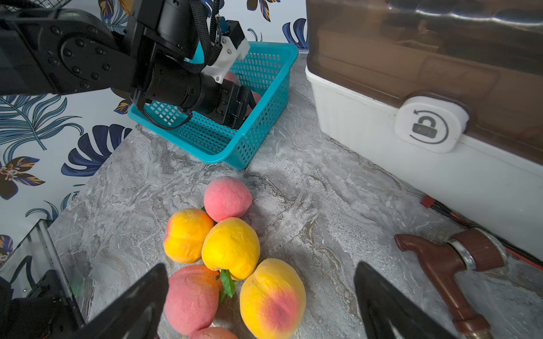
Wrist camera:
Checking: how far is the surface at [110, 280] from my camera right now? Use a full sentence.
The surface at [110, 280] has a depth from the camera of 14.7 inches.
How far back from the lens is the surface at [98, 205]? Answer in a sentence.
The camera's distance to the surface at [98, 205] comes out to 19.6 inches.
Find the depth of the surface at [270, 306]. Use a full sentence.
The picture puts the surface at [270, 306] at a depth of 8.0 inches.
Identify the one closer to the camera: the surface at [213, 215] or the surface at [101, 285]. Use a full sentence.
Looking at the surface at [213, 215] and the surface at [101, 285], what sits nearer the lens is the surface at [213, 215].
